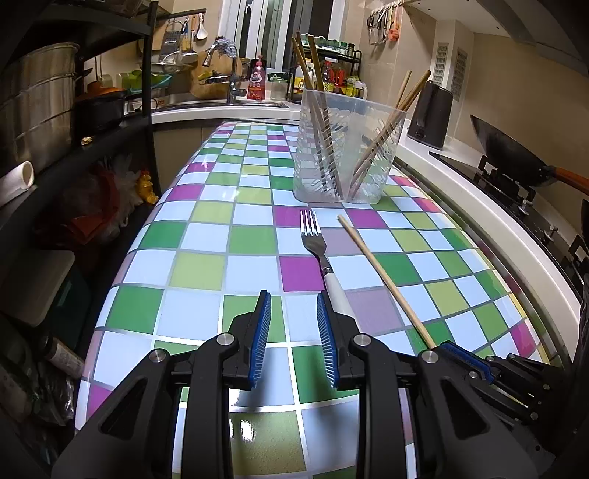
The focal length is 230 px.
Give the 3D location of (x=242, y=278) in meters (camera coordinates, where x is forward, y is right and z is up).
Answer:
(0.193, -0.046, -0.034)

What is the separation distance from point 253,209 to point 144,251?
0.143 m

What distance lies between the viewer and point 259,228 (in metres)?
0.251

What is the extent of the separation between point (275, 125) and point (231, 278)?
1.989 feet

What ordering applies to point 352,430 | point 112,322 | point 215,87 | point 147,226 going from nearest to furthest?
point 352,430 < point 112,322 < point 147,226 < point 215,87

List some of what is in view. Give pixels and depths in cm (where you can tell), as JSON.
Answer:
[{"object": "holder", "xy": [346, 147], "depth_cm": 27.8}, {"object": "steel pot", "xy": [33, 103]}, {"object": "fork", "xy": [313, 240], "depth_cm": 24.7}, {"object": "black shelf rack", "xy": [147, 111], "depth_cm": 60.7}, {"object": "chopstick", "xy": [383, 273], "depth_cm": 21.4}, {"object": "wok", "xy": [512, 155]}]

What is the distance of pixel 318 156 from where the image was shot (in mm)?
280

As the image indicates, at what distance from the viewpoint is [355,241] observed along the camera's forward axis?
256 mm

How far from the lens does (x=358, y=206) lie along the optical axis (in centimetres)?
32.5

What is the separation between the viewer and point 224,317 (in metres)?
0.160

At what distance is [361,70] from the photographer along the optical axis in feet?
3.368

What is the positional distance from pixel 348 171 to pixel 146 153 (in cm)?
82.5

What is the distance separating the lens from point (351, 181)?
31.0 centimetres

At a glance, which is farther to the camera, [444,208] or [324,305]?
[444,208]

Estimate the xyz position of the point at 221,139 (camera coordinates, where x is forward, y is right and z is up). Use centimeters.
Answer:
(51.2, -18.6, 25.3)

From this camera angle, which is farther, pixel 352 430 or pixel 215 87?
pixel 215 87

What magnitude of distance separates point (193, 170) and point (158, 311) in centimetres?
27.4

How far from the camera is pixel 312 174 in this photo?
29.5 cm
